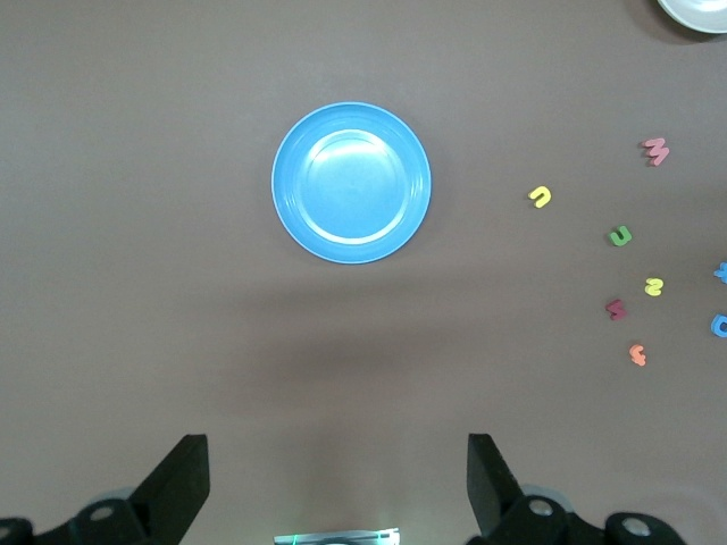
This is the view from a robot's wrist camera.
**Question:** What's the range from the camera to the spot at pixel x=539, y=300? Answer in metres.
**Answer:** 0.613

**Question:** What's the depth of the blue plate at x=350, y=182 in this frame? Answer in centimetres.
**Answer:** 56.5

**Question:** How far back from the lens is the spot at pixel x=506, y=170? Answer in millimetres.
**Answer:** 574

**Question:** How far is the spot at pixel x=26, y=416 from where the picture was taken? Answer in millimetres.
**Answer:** 622

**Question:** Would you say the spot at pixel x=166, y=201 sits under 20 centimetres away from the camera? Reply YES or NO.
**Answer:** NO

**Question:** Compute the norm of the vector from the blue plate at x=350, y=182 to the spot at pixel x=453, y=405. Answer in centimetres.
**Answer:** 35.2

